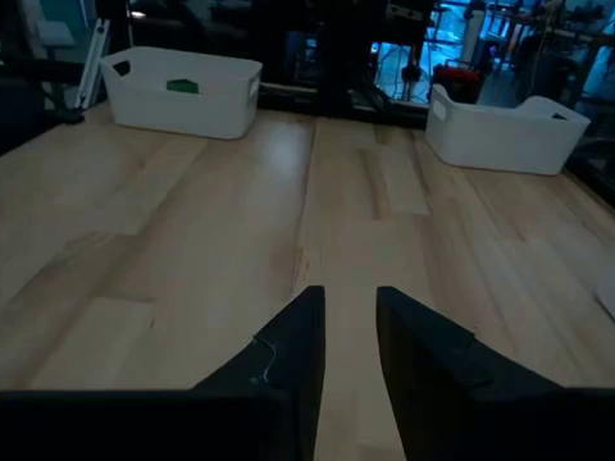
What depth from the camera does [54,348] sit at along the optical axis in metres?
0.251

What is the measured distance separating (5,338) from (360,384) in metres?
0.218

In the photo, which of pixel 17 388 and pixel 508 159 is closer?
pixel 17 388

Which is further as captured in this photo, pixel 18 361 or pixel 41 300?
pixel 41 300

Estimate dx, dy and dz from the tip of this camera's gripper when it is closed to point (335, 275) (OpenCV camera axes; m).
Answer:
(0.010, 0.018, 0.232)

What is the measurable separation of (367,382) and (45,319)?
21.0 cm

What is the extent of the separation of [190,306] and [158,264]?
2.21 inches

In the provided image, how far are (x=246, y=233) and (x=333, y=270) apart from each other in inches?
3.51

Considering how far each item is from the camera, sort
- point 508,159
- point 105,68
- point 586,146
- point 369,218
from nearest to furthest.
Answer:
1. point 369,218
2. point 105,68
3. point 508,159
4. point 586,146

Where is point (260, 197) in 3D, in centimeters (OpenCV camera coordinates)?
(-4.9, -3.4, 43.8)

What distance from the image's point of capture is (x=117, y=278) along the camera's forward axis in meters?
0.310

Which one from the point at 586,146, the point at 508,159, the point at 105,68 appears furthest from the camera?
the point at 586,146

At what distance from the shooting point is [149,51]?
62.6cm

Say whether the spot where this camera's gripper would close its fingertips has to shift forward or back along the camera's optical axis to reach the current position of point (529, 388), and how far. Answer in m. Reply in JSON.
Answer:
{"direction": "back", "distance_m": 0.051}

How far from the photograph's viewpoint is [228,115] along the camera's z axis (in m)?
0.548

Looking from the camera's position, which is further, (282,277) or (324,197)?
(324,197)

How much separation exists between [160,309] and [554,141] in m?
0.554

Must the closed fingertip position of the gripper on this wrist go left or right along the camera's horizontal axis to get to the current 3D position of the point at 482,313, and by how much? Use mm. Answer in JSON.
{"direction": "right", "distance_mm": 123}

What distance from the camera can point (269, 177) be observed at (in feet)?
1.585

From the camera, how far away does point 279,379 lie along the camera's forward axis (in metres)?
0.061

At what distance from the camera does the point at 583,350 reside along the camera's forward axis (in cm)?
29.7

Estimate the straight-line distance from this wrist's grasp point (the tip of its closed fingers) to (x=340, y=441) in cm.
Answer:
14.5

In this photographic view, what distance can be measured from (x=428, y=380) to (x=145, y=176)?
436 millimetres

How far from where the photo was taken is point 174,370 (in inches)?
9.70

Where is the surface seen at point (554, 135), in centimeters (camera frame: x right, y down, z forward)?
(33.9, -13.1, 56.3)

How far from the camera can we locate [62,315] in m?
0.273

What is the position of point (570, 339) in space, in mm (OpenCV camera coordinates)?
(197, 82, 304)
